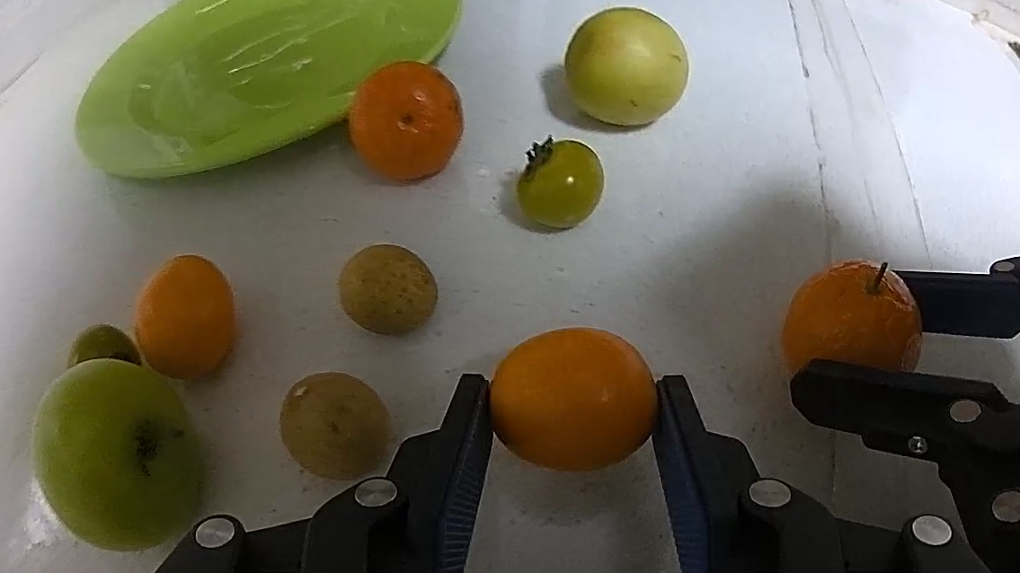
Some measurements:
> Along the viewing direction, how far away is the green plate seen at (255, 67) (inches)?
Approximately 9.6 inches
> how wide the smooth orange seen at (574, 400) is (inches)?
Approximately 1.4 inches
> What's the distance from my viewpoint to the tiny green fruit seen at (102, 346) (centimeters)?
Approximately 11.9 centimeters
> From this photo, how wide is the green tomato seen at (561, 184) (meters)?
Approximately 0.027 meters
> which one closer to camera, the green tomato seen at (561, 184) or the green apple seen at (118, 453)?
The green apple
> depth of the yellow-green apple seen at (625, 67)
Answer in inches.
Approximately 7.8 inches
